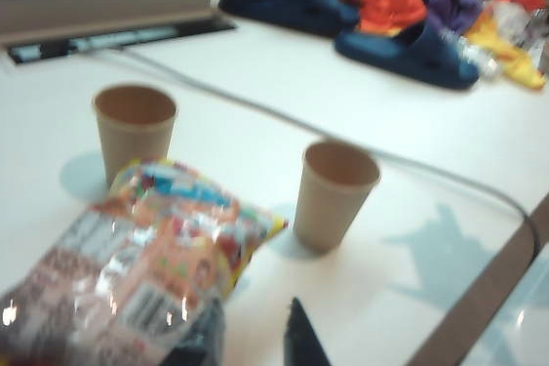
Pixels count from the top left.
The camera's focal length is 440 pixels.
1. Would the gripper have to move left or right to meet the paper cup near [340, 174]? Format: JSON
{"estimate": "right"}
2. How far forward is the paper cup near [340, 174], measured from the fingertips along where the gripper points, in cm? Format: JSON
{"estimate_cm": 31.5}
